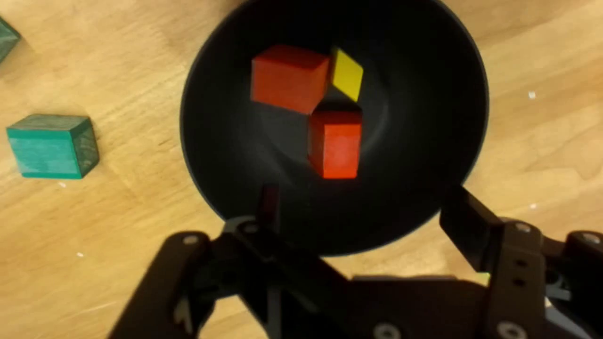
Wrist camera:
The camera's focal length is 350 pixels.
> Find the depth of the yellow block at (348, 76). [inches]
approximately 9 in
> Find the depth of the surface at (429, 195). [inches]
approximately 9 in
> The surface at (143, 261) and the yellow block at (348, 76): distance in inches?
approximately 10 in
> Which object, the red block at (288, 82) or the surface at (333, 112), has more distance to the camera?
the surface at (333, 112)
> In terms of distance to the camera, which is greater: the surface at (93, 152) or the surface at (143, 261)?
the surface at (143, 261)
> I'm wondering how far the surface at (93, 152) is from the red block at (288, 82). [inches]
approximately 6 in
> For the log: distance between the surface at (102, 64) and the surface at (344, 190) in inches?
approximately 8 in
